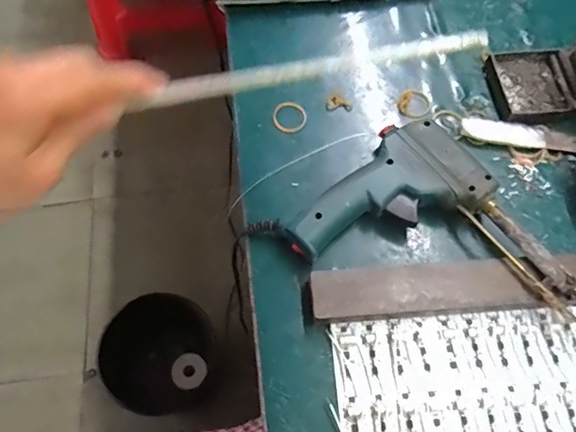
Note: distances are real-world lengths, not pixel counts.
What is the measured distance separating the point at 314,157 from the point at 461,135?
127 millimetres

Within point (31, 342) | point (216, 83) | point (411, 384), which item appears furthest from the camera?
point (31, 342)

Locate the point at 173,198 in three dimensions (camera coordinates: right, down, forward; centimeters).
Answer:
(-26.4, -4.0, 116.1)

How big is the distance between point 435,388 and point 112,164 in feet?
3.46

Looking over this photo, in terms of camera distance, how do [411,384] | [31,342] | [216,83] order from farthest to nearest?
[31,342] → [411,384] → [216,83]

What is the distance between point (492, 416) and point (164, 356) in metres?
0.72

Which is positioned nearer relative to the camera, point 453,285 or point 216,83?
point 216,83

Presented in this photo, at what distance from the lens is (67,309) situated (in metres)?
1.11

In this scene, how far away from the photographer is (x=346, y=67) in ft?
1.45

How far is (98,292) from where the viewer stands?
44.41 inches

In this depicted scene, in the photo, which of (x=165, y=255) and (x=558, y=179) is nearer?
(x=558, y=179)

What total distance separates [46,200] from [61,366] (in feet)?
1.21

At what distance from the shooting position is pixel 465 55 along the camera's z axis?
46.7cm

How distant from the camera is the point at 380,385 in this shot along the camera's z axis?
0.34 metres

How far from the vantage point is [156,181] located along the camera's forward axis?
3.825 feet

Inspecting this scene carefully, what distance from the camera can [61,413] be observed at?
1099mm

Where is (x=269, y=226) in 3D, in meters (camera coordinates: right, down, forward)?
(-0.014, 0.008, 0.376)

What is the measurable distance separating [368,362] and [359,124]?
0.661ft

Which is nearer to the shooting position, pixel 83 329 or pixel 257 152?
pixel 257 152

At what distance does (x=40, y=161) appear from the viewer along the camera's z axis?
0.26 metres

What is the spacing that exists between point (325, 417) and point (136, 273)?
2.950ft

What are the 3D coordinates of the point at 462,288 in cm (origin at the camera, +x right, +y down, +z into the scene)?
(12.1, 5.0, 35.1)

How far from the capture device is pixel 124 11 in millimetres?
1204
